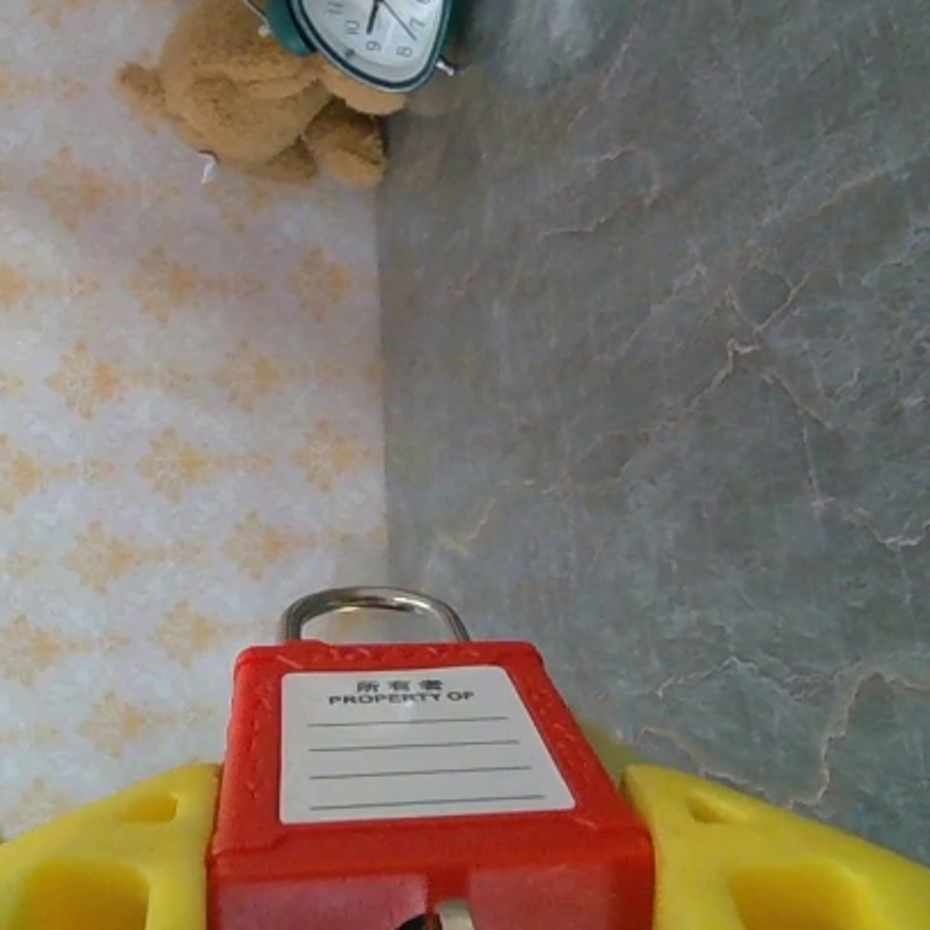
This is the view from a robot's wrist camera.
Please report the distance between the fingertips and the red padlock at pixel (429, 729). I'd put it at 1.1 cm.
